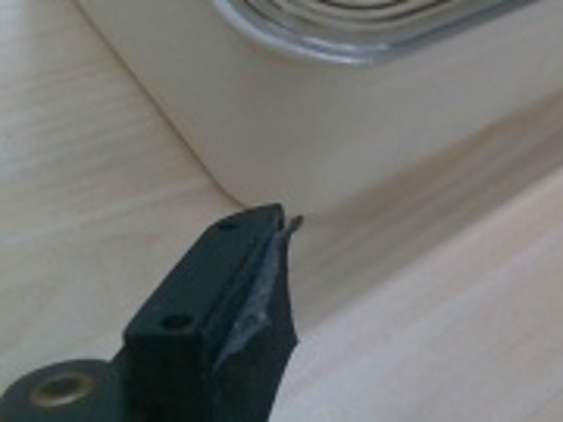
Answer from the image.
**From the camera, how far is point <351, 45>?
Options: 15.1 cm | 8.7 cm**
15.1 cm

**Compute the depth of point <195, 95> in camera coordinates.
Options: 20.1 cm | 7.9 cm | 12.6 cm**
20.1 cm

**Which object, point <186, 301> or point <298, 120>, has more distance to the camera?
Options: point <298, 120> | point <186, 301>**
point <298, 120>

